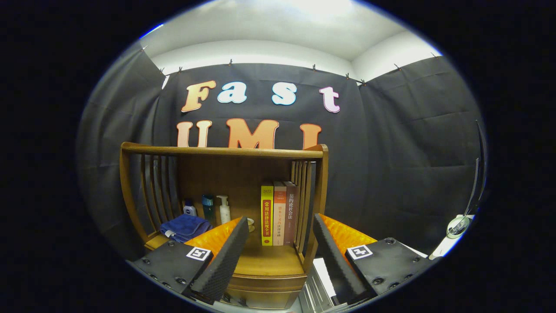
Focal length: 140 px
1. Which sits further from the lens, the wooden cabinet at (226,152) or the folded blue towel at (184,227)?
the folded blue towel
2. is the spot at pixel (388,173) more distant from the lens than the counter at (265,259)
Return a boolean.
true
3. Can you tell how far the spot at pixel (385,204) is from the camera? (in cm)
roughly 90.8 cm
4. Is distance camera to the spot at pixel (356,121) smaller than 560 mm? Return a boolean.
false
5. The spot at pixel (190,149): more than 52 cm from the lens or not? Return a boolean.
false
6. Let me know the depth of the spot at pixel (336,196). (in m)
roughly 1.003 m
